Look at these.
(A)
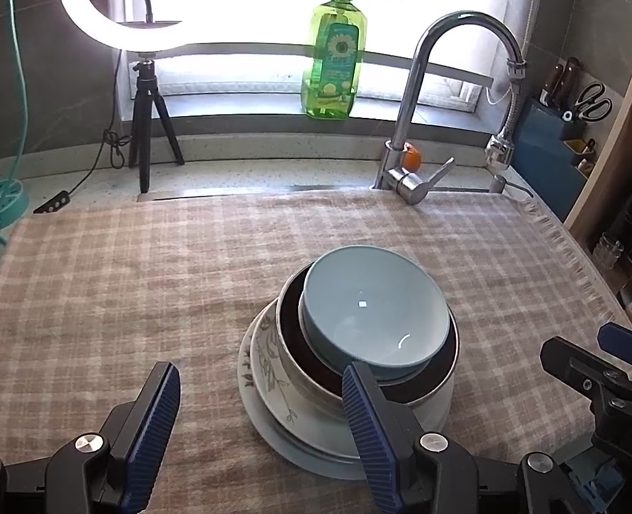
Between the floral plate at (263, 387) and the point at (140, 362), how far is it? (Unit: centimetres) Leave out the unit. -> 13.6
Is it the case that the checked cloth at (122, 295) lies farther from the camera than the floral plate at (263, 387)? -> Yes.
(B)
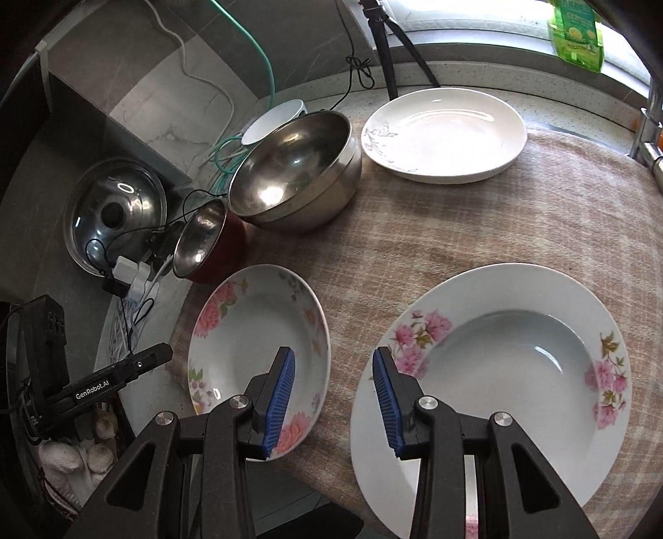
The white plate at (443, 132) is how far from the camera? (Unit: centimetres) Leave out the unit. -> 23.6
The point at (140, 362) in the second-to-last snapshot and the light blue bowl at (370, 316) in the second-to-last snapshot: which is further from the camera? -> point at (140, 362) in the second-to-last snapshot
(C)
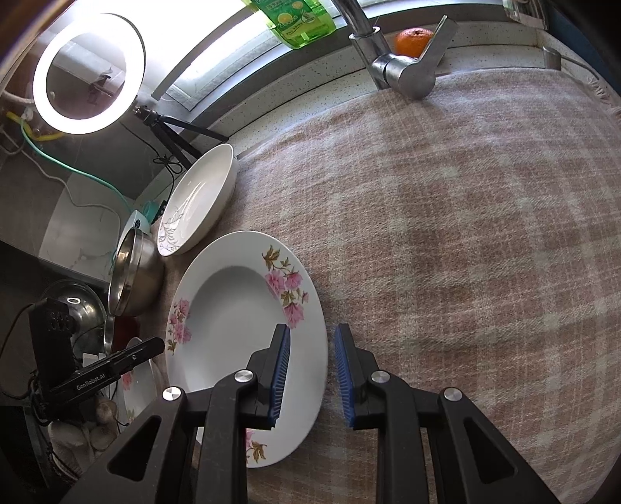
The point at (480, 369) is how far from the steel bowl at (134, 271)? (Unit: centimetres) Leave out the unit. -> 37.3
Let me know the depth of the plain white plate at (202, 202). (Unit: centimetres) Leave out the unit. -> 32.6
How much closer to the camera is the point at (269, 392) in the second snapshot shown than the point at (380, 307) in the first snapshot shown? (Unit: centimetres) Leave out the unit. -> 18.7
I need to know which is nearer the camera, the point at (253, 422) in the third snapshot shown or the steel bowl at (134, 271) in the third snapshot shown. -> point at (253, 422) in the third snapshot shown
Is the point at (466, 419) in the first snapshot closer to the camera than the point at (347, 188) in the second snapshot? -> No.
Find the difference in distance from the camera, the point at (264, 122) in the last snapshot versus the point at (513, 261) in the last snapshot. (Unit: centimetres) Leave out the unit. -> 26.7
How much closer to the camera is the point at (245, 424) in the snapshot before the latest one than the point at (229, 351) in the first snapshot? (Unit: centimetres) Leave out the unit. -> 28.2
